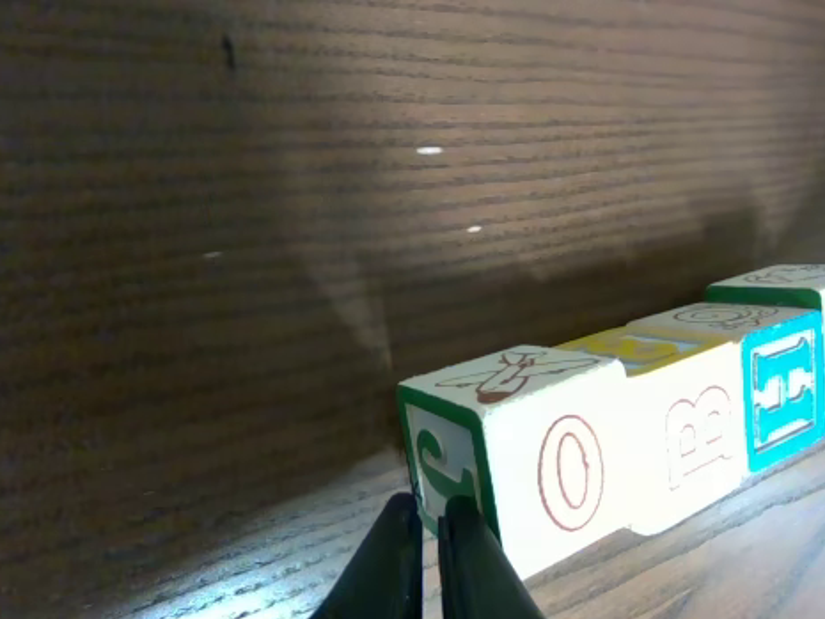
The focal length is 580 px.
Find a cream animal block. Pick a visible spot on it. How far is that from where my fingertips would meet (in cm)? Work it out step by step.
Where the fingertips would meet: pixel (426, 524), depth ≈ 9.5 cm
Cream animal block: pixel (517, 442), depth ≈ 8.6 cm
Forward = object depth − fingertip depth = 8.6 − 9.5 = -0.9 cm
Right of the fingertips ≈ 1.4 cm
Down from the fingertips ≈ -1.5 cm
Total distance = √(forward² + right² + down²) = √((-0.9)² + 1.4² + (-1.5)²) = 2.2 cm
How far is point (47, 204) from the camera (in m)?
0.079
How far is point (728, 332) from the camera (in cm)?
11.8
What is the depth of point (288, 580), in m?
0.103
